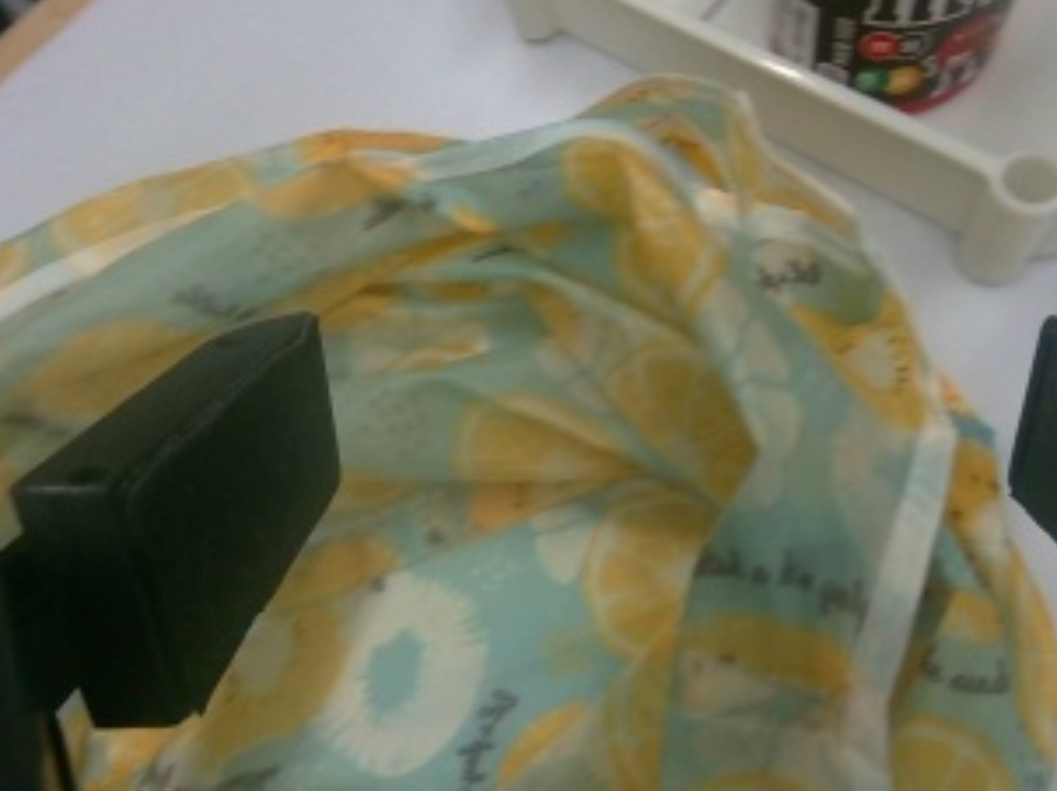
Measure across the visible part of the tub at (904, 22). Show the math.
Physical span ≈ 5.8 cm
Edges: (775, 33), (999, 33)
Span in the image = 999 − 775 = 224 px
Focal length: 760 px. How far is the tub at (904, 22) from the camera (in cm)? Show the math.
Distance = focal length × physical span ÷ span in the image = 760 × 5.8 ÷ 224 = 19.7 cm
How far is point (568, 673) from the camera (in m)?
0.182
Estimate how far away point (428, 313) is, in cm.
19.9
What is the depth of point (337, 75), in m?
0.268
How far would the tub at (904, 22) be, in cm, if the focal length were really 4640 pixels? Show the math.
Distance = focal length × physical span ÷ span in the image = 4640 × 5.8 ÷ 224 = 120.1 cm
